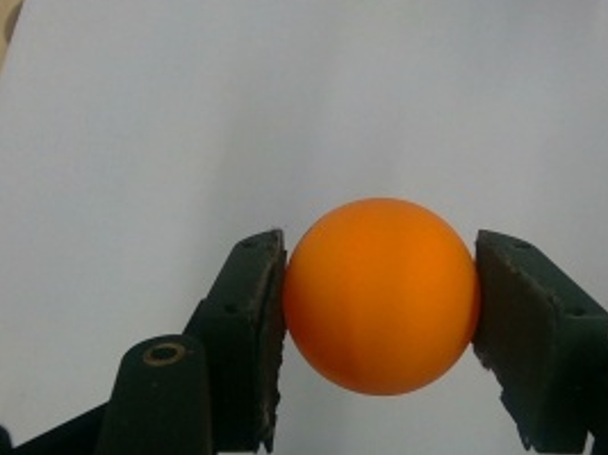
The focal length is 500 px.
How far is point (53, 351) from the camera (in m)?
0.310
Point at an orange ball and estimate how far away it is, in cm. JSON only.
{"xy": [381, 276], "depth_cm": 7.9}
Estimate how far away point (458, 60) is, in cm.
29.6
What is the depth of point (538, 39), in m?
0.288
